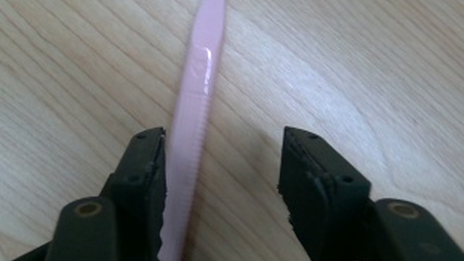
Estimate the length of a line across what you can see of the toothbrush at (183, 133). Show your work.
Real size ≈ 1.3 cm
Edges: (171, 131), (204, 137)
Apparent size = √((204 − 171)² + (137 − 131)²) = 34 px
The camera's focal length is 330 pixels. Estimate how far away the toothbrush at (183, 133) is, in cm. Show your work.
Distance = focal length × real size ÷ apparent size = 330 × 1.3 ÷ 34 = 12.6 cm
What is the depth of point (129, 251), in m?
0.07
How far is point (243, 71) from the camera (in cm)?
12.5
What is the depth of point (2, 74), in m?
0.13
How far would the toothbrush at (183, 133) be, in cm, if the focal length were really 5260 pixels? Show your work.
Distance = focal length × real size ÷ apparent size = 5260 × 1.3 ÷ 34 = 201.1 cm
